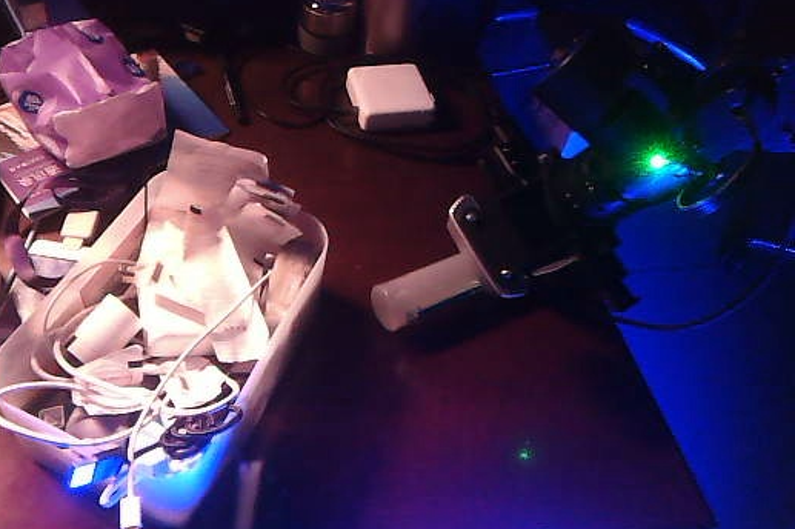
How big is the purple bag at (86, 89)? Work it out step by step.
Physical size ≈ 14.9 cm
Endpoints: (18, 111), (156, 67)
Apparent size = √((156 − 18)² + (111 − 67)²) = 145 px
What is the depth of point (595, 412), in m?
0.536
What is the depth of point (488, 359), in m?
0.558
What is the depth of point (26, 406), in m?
0.447
